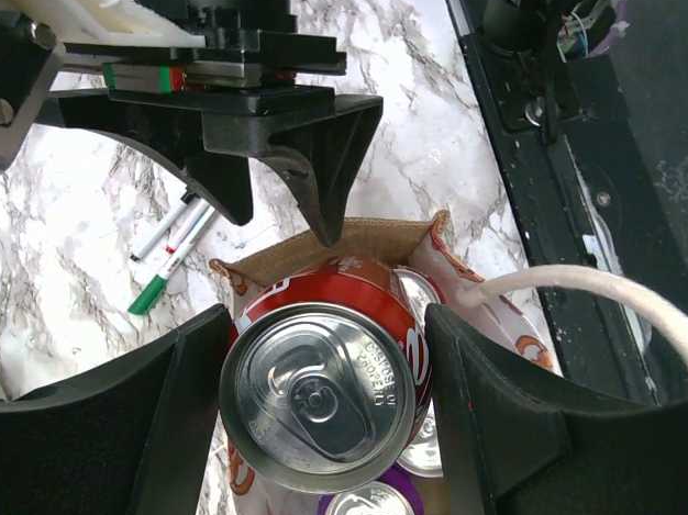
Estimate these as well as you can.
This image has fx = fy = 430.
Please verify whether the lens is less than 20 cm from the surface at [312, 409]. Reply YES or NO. YES.
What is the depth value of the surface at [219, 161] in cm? 22.3 cm.
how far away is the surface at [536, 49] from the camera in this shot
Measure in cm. 39.7 cm.
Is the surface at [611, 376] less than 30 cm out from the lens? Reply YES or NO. NO.
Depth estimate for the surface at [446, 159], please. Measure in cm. 40.0 cm.
